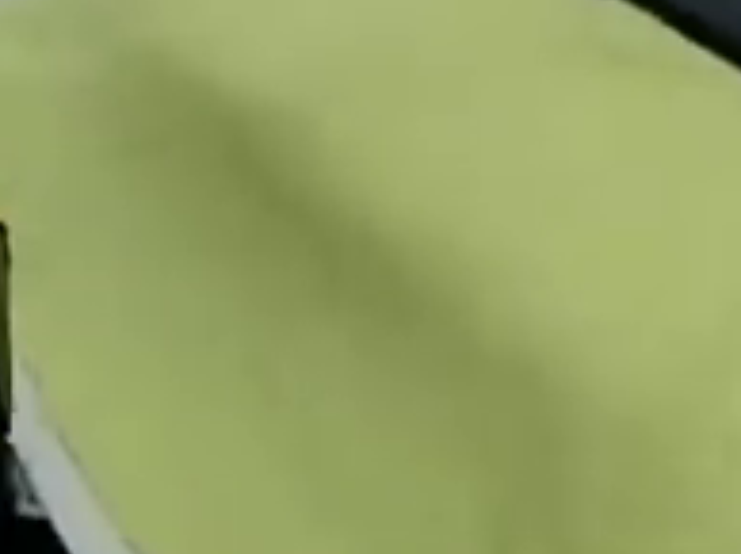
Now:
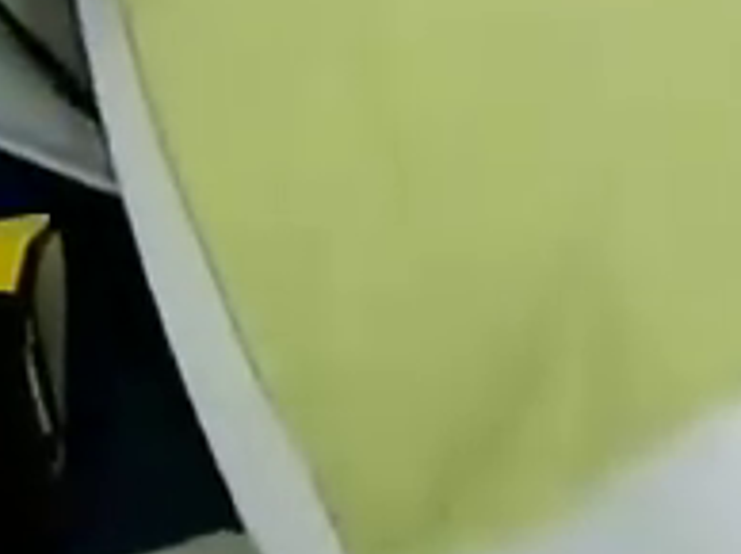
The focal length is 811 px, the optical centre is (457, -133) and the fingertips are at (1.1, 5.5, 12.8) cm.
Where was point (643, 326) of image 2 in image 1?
[606, 552]
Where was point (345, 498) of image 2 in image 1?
out of view
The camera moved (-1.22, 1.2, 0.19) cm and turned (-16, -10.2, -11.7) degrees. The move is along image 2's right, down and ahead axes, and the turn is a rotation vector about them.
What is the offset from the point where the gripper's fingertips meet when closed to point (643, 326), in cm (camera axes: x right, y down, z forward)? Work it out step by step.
Same point in image 1: (606, 552)
Lens distortion: too large to triangulate
Depth by eye ≈ 16.9 cm
Right of the camera ≈ 4.5 cm
Down from the camera ≈ 11.0 cm
From the fingertips = (right, down, depth) - fingertips = (4.5, 11.0, 16.9) - (1.1, 5.5, 12.8) = (3.4, 5.5, 4.1) cm
Is that point where the fingertips would close? no
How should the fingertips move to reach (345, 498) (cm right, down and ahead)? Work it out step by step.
Same point in image 1: out of view, so can't triangulate
Depth by eye ≈ 14.5 cm
Right of the camera ≈ -2.6 cm
Down from the camera ≈ 14.6 cm
From the fingertips = (right, down, depth) - fingertips = (-2.6, 14.6, 14.5) - (1.1, 5.5, 12.8) = (-3.7, 9.1, 1.7) cm
Is that point where the fingertips would close? no
